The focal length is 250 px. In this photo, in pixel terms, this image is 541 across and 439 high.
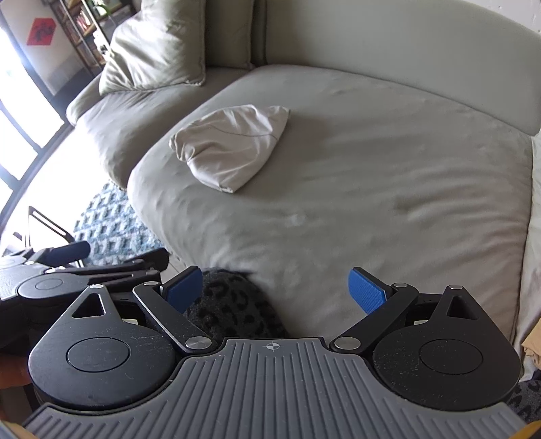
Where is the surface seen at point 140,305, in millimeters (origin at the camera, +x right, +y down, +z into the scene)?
(-46, 30, 76)

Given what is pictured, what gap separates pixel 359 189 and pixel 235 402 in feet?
1.178

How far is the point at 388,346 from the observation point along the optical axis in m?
0.055

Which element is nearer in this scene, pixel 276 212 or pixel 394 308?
pixel 394 308

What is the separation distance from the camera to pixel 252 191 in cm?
41.7

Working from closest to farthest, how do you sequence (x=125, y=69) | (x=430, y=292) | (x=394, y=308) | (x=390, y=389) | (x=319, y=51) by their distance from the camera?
(x=390, y=389) < (x=394, y=308) < (x=430, y=292) < (x=319, y=51) < (x=125, y=69)

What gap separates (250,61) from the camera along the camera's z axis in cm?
73.9

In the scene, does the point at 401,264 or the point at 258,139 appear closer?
the point at 401,264

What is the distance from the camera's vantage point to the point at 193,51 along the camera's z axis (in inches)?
26.72

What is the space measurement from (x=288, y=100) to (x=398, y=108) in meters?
0.261

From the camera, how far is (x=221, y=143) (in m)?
0.443

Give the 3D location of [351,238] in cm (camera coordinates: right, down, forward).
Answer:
(10.0, 2.4, 31.7)

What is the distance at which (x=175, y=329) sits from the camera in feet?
0.210

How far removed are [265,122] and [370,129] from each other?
209 mm

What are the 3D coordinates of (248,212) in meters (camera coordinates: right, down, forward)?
(-0.039, -0.011, 0.391)

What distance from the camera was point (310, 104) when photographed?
21.20 inches

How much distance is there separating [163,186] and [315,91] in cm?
42.5

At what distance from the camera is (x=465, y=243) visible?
0.873 feet

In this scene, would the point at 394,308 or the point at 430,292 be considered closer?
the point at 394,308

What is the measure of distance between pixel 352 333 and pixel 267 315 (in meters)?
0.236

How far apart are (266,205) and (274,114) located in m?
0.220

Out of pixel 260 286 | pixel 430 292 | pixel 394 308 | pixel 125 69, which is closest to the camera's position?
pixel 394 308

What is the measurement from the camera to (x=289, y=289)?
0.973ft
